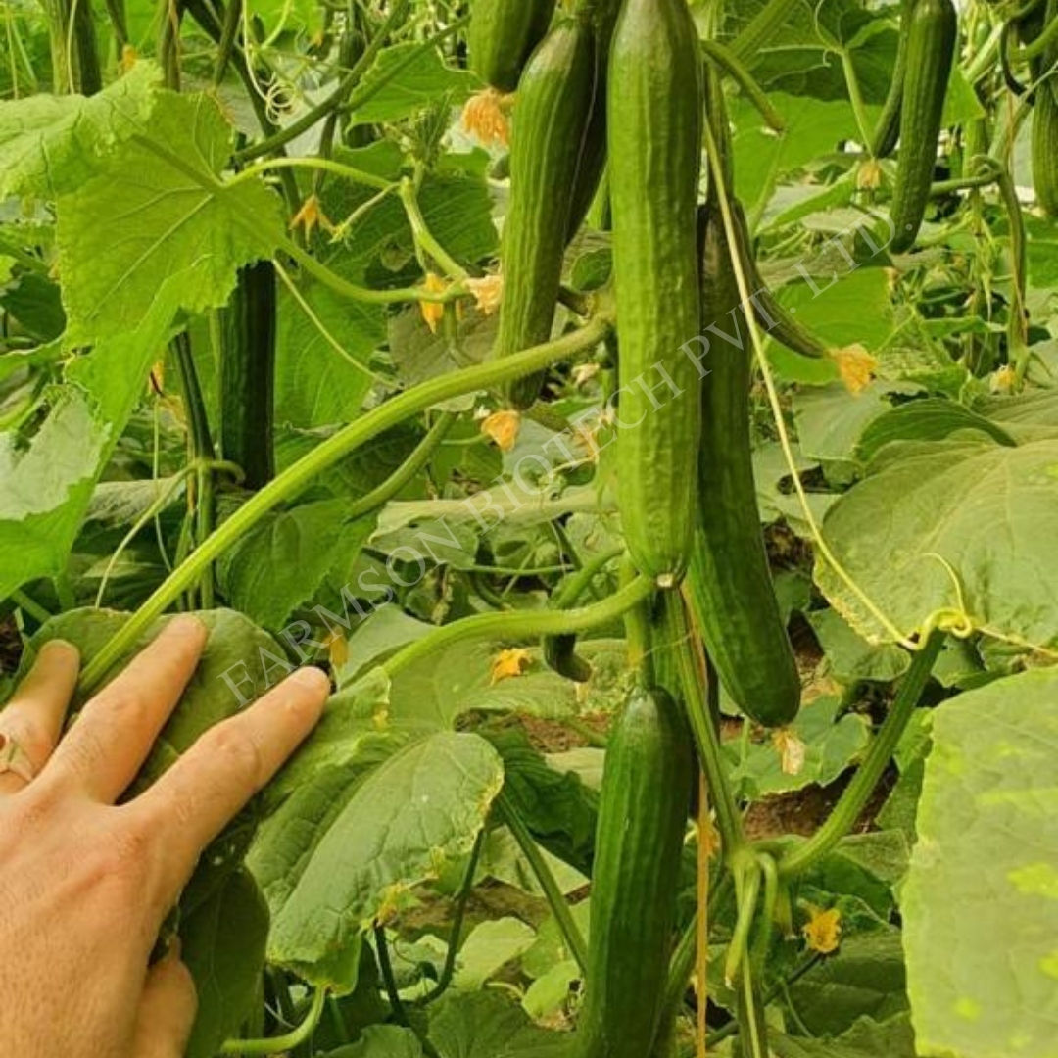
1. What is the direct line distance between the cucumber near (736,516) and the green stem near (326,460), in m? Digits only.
0.140
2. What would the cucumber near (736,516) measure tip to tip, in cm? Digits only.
17.3
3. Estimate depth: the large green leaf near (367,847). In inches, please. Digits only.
32.6
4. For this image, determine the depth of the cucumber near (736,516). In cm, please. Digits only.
78.4
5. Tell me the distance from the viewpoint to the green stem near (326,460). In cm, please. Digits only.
80.2
